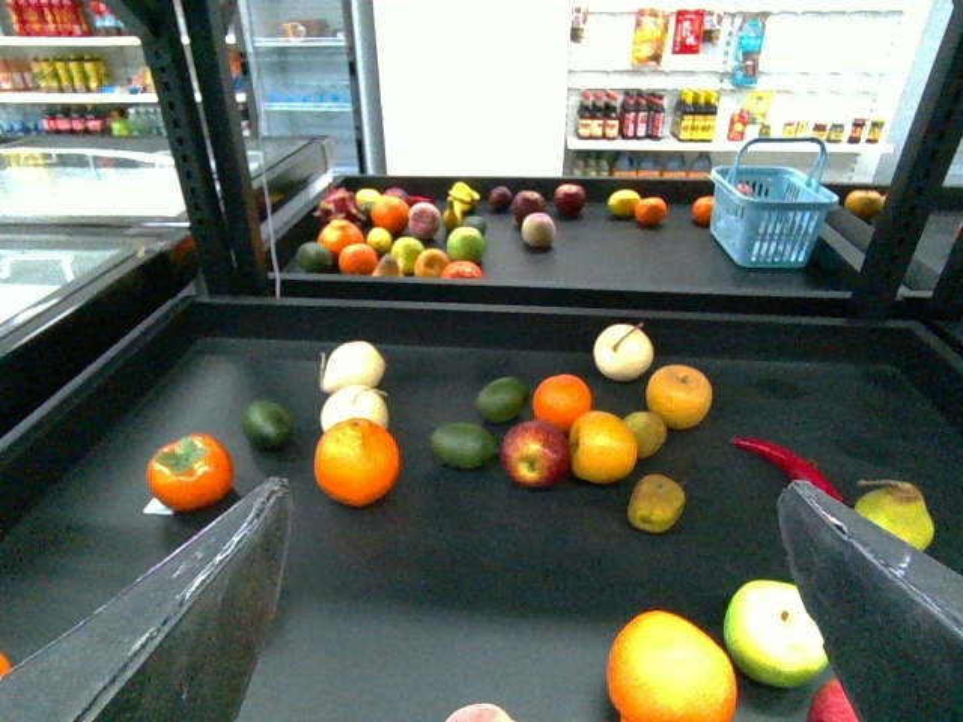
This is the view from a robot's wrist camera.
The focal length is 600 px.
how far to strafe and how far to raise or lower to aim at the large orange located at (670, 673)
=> right 13.0 cm, down 34.2 cm
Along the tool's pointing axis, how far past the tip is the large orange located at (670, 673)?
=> 19.0 cm
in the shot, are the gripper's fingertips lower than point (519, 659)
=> no
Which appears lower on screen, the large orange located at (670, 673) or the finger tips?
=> the large orange located at (670, 673)
